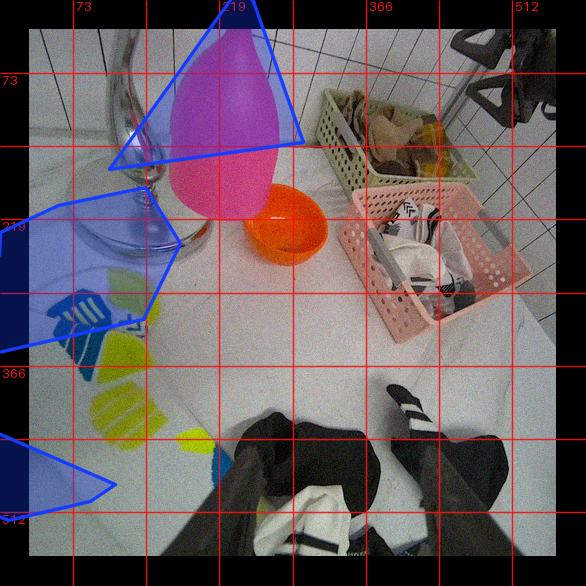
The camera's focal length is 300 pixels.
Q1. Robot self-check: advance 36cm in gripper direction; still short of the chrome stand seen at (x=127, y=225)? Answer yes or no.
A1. No

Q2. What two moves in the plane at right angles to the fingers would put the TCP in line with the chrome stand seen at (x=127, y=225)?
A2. Adjust 22.2cm to the left and 0.4cm up.

